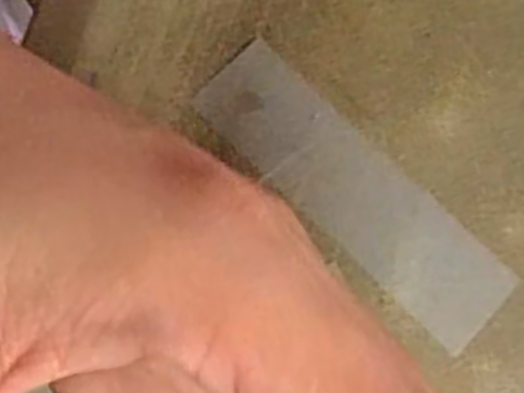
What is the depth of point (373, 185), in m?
0.213
